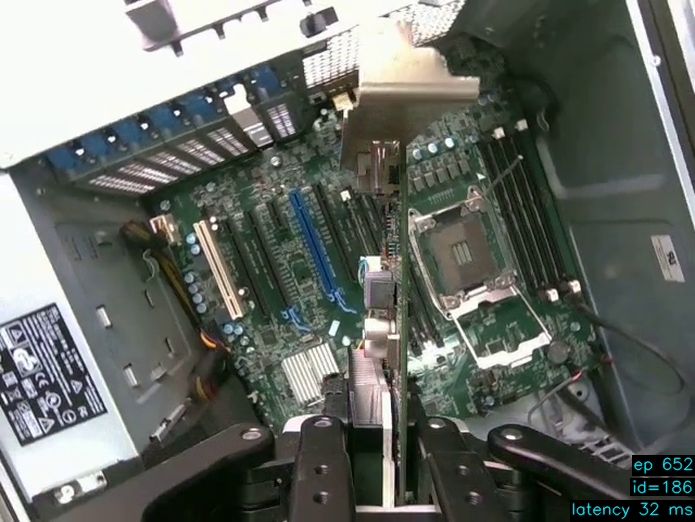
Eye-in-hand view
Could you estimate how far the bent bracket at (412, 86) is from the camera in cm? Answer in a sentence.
From the look of it, the bent bracket at (412, 86) is 8.1 cm from the camera.

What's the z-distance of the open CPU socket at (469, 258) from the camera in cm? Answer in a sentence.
Along the camera's viewing axis, the open CPU socket at (469, 258) is 37.1 cm out.

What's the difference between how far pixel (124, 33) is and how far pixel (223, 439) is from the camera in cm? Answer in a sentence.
The front-to-back separation from pixel (223, 439) back to pixel (124, 33) is 26.8 cm.

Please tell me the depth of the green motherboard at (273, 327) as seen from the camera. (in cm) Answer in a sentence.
The distance between the lens and the green motherboard at (273, 327) is 37.1 cm.

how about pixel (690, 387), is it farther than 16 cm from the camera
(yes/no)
yes

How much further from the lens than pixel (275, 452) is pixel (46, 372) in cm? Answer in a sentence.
Taking pixel (275, 452) as the reference, pixel (46, 372) is farther away by 12.1 cm.

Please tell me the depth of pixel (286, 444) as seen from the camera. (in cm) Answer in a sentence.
Looking through the camera, pixel (286, 444) is about 10.6 cm away.

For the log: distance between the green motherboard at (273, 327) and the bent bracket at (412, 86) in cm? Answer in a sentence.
From the green motherboard at (273, 327) to the bent bracket at (412, 86) it is 31.3 cm.

